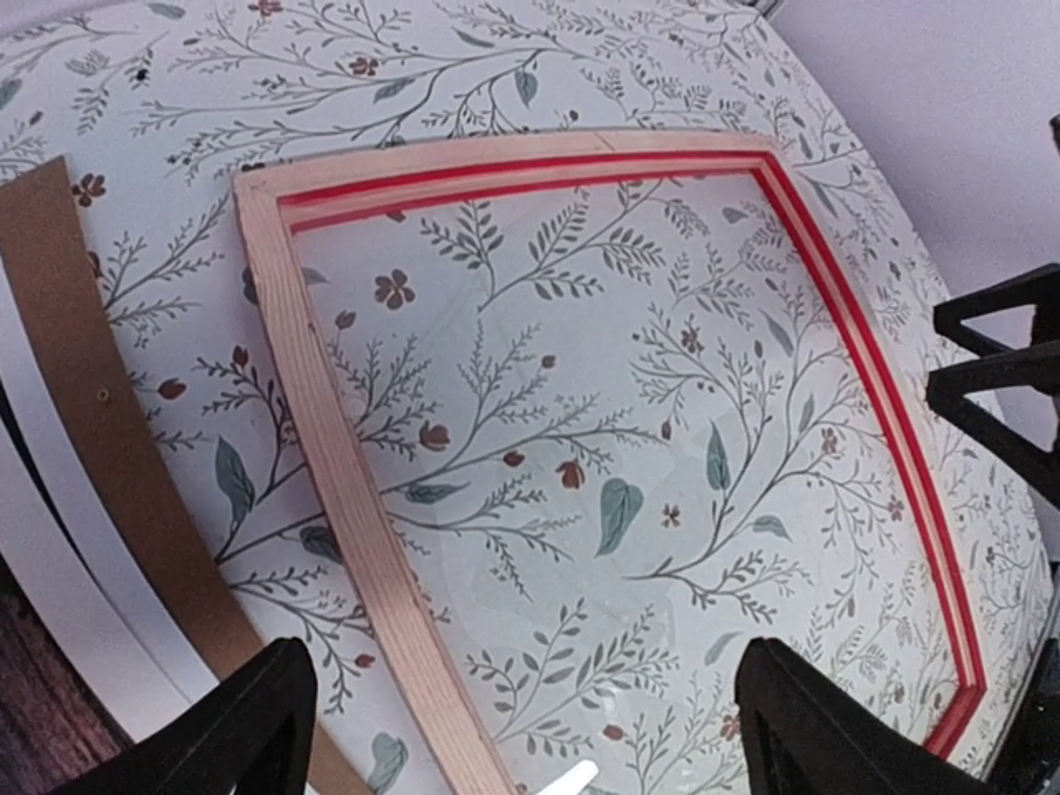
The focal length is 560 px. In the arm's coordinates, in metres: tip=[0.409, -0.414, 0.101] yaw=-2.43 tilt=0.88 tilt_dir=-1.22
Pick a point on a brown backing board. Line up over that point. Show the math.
Brown backing board: pixel (42, 244)
Going straight down, the gripper lands at: (430, 640)
Error right in the picture ≈ -0.164 m
Error up in the picture ≈ 0.124 m
Picture right, in the arm's axes = (cos(yaw), sin(yaw)) = (cos(-2.43), sin(-2.43)) = (-0.757, -0.653)
Picture up, in the arm's axes = (-sin(yaw), cos(yaw)) = (0.653, -0.757)
Move = error right × picture right + error up × picture up = -0.164 × (-0.757, -0.653) + 0.124 × (0.653, -0.757) = (0.205, 0.013) m
Target = tip + move = (0.409, -0.414) + (0.205, 0.013) = (0.614, -0.401) m
Distance to move = √(0.205² + 0.013²) = 0.205 m
Already lined up (within 0.02 m)? 0.205 ≥ 0.02, so no
